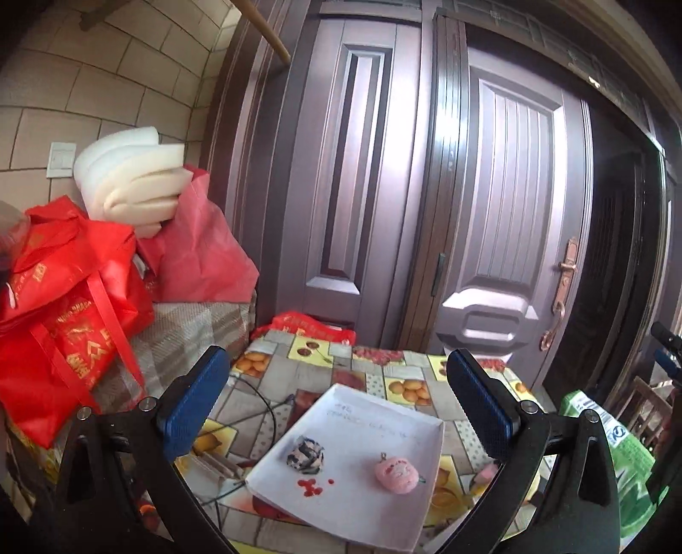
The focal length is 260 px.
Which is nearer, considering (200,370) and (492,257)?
(200,370)

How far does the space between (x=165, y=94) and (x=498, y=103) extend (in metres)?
1.256

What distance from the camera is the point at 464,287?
0.962 m

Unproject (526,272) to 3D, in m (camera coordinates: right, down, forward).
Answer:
(0.803, -0.027, 0.908)

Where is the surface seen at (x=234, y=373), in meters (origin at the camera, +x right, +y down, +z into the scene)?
(-0.238, 0.218, 0.546)

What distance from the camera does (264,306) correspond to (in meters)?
0.949

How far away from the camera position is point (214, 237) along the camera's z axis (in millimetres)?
588

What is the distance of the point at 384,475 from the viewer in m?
0.320

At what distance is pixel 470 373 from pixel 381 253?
882mm

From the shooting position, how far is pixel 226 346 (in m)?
0.644

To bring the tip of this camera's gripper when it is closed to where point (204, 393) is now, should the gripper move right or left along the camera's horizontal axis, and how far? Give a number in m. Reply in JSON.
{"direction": "left", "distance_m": 0.050}

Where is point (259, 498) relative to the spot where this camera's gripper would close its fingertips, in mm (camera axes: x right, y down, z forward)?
(-114, 287, 140)

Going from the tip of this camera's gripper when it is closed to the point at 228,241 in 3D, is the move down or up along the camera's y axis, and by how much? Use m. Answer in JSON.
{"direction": "up", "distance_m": 0.130}

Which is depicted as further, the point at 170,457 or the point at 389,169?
the point at 389,169

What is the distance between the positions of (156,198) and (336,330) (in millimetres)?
791

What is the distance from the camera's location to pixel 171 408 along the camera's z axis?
0.063 metres

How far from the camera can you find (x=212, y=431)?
14.70 inches

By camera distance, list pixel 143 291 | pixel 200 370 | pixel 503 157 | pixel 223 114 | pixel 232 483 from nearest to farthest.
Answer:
pixel 200 370 < pixel 232 483 < pixel 143 291 < pixel 223 114 < pixel 503 157

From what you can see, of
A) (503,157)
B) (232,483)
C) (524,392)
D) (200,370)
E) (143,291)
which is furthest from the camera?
(503,157)

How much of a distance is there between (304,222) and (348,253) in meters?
0.202

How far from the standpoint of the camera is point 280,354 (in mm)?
660

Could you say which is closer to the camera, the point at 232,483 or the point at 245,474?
the point at 232,483

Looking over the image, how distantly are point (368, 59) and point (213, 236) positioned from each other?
90.2 centimetres

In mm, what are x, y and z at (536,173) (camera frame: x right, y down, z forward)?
(832, -440, 801)

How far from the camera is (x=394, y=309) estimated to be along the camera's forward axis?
0.957 meters

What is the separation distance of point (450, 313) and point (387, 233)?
1.350 feet

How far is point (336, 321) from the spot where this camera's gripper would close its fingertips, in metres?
0.925
